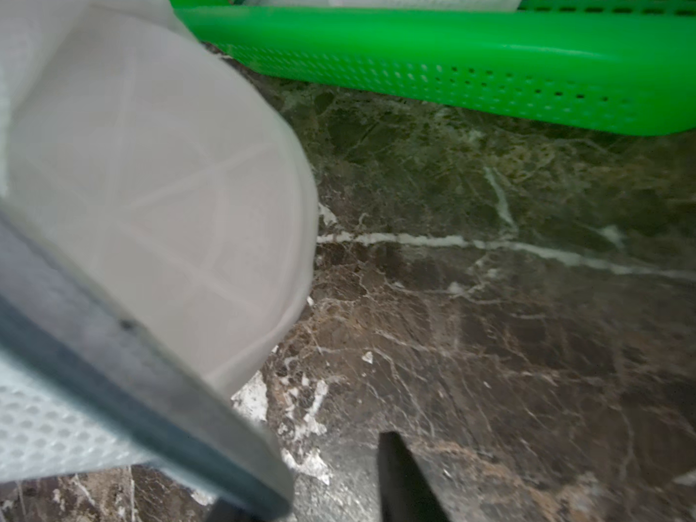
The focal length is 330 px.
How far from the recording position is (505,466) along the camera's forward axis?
16.3cm

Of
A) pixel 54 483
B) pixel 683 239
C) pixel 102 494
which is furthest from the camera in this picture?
pixel 54 483

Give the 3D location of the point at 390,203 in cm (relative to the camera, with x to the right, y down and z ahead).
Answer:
(2.6, -3.4, 21.2)

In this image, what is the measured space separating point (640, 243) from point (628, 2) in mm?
111

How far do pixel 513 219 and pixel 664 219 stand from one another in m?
0.058

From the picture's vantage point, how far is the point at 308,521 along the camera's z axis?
7.72 inches

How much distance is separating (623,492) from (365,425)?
11.4 cm

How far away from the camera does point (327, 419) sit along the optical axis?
0.667 feet

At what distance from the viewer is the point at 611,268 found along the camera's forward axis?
0.531 feet

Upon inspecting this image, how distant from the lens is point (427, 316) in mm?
191

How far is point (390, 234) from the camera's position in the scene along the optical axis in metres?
0.209

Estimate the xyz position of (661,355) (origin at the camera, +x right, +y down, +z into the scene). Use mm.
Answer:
(130, 37, 150)

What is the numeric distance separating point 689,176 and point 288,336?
218mm

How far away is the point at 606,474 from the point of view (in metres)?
0.149

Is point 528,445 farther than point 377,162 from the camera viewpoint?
No

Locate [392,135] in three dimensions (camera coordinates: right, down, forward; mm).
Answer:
(28, -77, 221)

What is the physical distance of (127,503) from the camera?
0.261 metres

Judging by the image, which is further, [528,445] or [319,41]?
[528,445]

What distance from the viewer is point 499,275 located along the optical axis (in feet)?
0.591

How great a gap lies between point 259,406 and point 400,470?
0.174 meters

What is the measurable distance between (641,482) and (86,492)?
0.408 metres

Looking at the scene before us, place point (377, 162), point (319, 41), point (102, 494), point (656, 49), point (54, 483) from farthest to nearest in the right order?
point (54, 483)
point (102, 494)
point (377, 162)
point (319, 41)
point (656, 49)

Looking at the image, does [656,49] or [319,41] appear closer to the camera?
[656,49]
